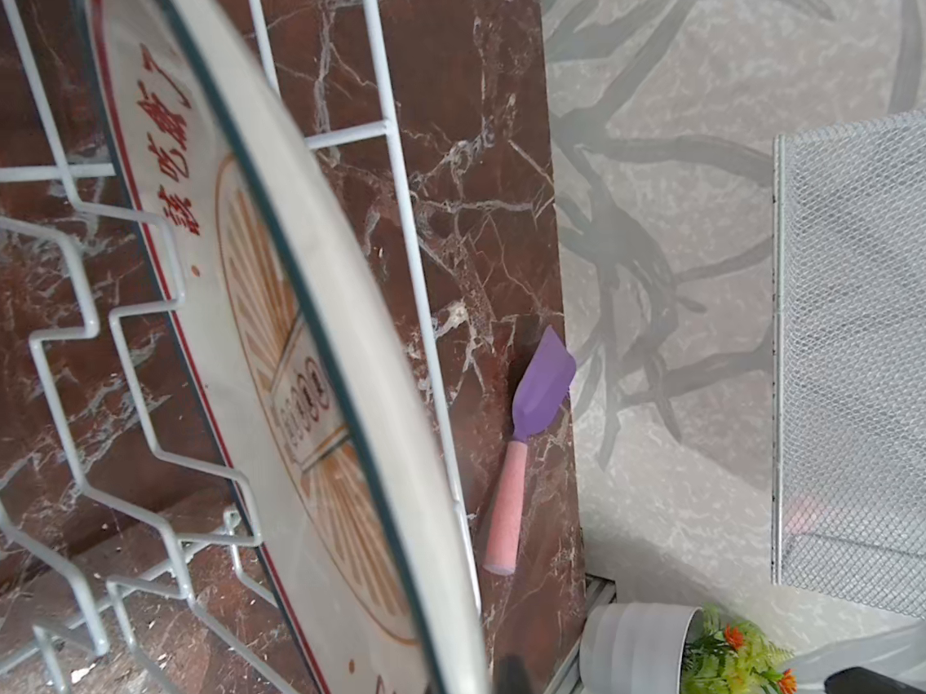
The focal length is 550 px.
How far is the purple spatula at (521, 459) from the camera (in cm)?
45.0
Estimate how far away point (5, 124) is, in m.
0.195
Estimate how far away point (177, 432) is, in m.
0.250
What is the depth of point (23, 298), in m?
0.202
